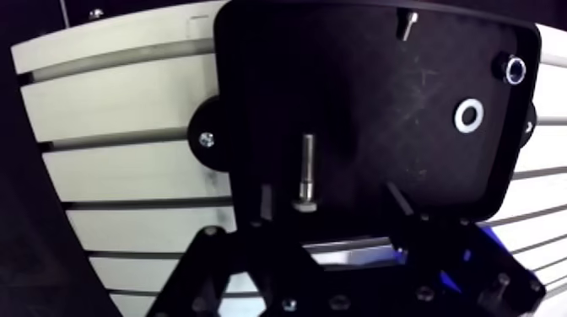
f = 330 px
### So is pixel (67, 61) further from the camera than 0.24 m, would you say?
No

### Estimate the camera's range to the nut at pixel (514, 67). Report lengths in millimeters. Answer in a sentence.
The camera is separated from the nut at pixel (514, 67) by 157 mm.

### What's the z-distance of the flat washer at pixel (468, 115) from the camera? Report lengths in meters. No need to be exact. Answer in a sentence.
The distance from the camera to the flat washer at pixel (468, 115) is 0.18 m.

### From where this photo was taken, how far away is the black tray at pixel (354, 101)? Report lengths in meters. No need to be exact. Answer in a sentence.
From the viewpoint of this photo, the black tray at pixel (354, 101) is 0.18 m away.

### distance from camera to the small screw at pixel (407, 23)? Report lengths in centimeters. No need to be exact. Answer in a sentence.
Relative to the camera, the small screw at pixel (407, 23) sits at a depth of 15 cm.

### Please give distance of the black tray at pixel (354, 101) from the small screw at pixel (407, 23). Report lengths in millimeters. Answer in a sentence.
The real-world distance between the black tray at pixel (354, 101) and the small screw at pixel (407, 23) is approximately 54 mm.

